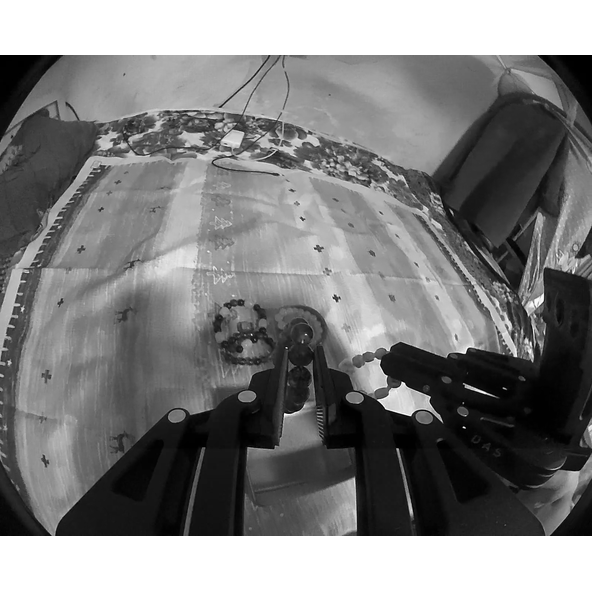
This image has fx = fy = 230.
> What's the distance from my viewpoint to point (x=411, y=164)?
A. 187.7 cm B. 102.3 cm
B
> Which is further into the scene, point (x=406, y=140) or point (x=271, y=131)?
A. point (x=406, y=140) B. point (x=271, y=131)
A
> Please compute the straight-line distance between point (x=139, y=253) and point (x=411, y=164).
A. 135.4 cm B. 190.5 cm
A
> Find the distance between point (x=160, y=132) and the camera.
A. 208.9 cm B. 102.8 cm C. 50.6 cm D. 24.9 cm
C
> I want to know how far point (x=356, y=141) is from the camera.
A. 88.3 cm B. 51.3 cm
A
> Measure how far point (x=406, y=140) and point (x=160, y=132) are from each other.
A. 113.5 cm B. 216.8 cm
A
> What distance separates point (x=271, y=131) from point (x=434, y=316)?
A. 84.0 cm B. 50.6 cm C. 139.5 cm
A
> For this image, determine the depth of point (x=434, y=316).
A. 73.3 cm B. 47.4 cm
B
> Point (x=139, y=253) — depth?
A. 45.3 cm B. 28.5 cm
B
